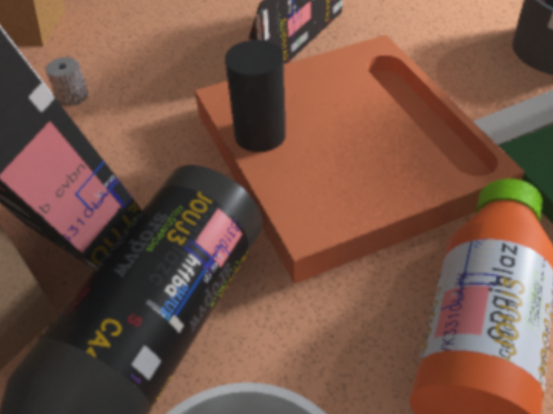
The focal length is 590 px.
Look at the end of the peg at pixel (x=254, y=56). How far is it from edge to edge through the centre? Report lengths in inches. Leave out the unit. 1.2
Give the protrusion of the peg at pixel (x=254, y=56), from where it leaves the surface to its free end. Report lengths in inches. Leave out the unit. 2.1
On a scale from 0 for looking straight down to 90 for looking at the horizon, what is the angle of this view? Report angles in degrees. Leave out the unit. 41
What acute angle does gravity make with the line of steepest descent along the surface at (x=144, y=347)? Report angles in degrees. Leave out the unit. 42
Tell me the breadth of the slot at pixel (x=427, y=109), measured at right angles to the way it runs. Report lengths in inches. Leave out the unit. 1.0
